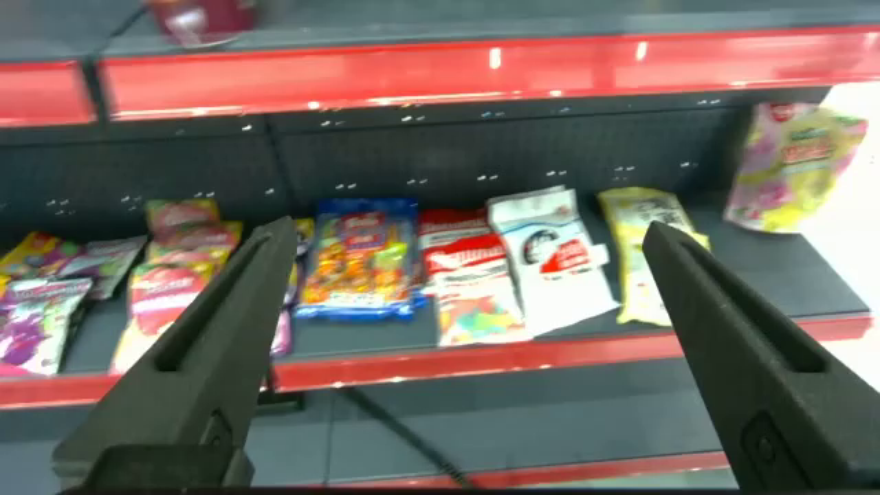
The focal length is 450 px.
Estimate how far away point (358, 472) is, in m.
0.868
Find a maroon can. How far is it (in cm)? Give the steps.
Pixel: (202, 22)
Edge pixels: (158, 24), (253, 24)
Size in the image = 253 − 158 = 95 px
Actual size ≈ 6.3 cm
Distance = focal length × actual size / size in the image = 450 × 6.3 / 95 = 29.8 cm
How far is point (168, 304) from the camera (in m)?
0.621
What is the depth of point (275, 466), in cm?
87.2
